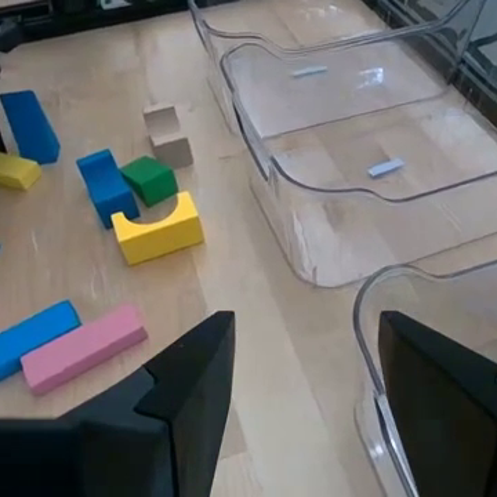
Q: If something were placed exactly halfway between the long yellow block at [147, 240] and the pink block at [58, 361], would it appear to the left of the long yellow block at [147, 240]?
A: yes
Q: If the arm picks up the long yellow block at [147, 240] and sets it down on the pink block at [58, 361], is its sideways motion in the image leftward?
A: yes
